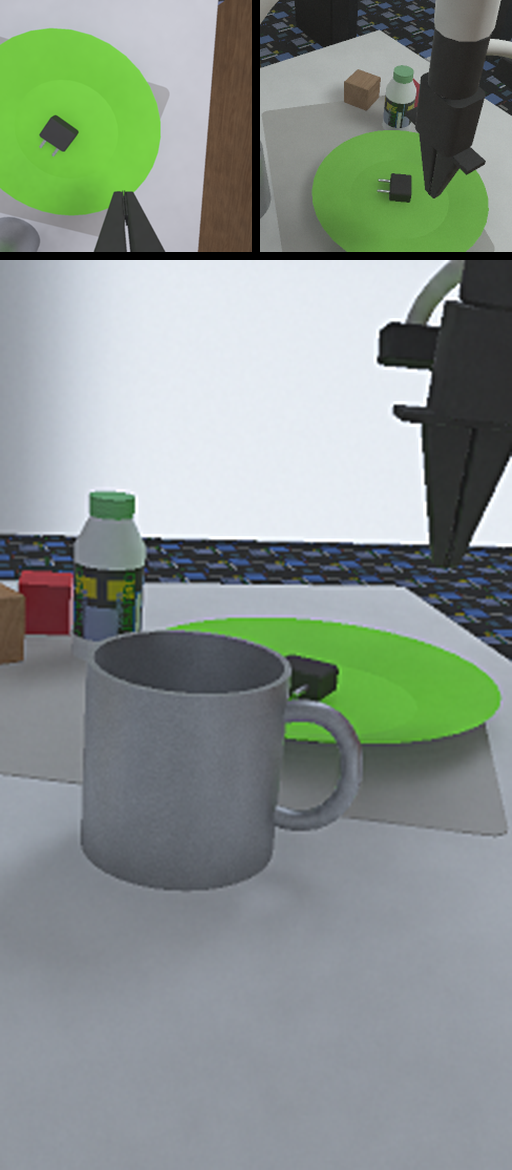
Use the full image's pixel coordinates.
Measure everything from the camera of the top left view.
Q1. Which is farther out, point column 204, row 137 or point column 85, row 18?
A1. Point column 204, row 137.

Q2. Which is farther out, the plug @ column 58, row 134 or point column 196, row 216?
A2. Point column 196, row 216.

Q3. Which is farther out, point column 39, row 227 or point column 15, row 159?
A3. Point column 39, row 227.

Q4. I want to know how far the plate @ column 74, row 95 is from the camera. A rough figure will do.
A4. 8 inches.

